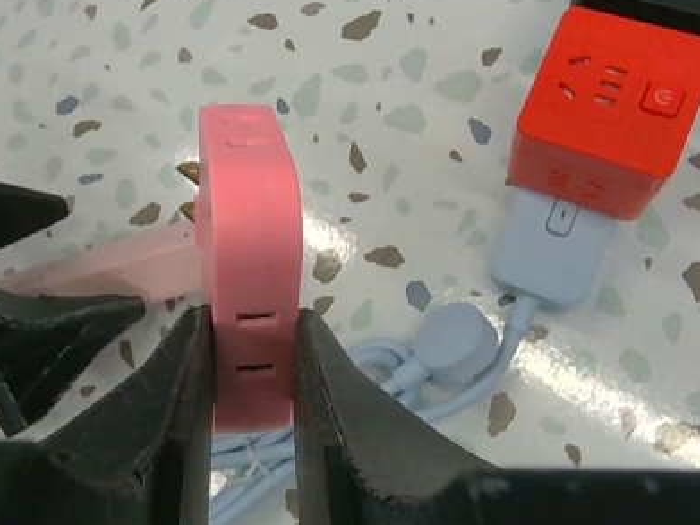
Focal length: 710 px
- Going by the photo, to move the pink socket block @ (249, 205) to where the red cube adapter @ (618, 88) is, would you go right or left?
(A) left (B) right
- B
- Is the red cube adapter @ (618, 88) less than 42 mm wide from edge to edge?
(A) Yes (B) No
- B
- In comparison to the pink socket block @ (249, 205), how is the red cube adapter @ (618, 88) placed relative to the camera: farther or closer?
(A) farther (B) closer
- A
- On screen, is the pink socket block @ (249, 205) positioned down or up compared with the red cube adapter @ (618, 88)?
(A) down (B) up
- A
